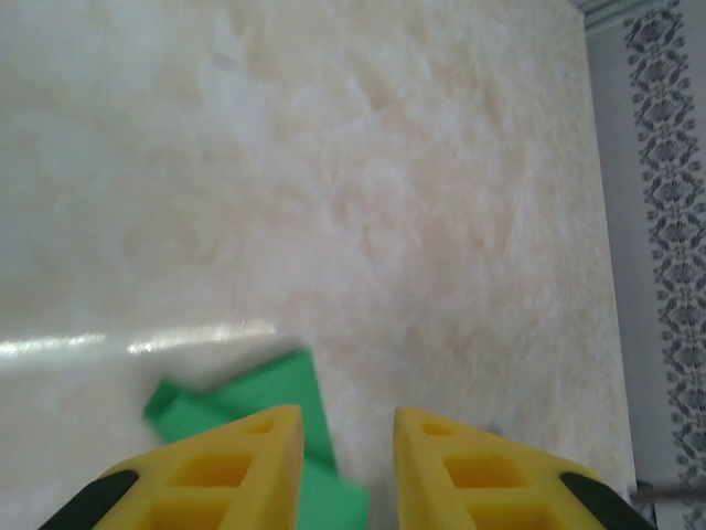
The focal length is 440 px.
### Give me the range from the camera to the spot at pixel (87,465). A rough figure will do.
Depth: 14 centimetres.

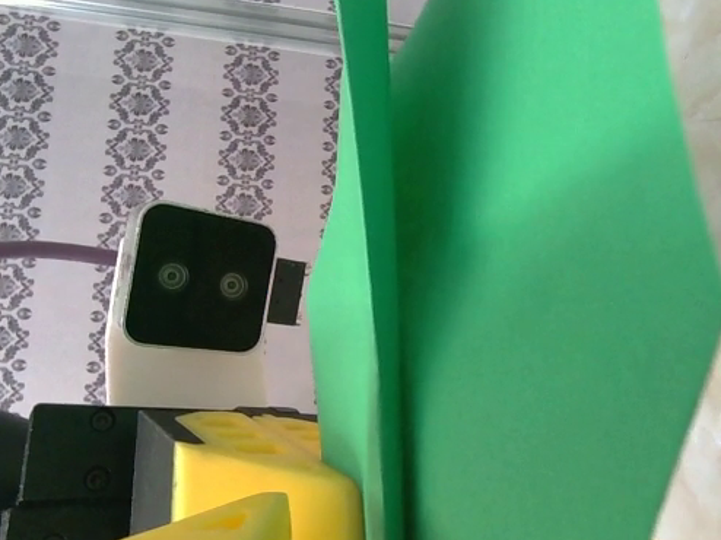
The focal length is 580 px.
### Give me the range from the camera to the spot at pixel (203,257). A rough figure will do.
Depth: 16 centimetres.

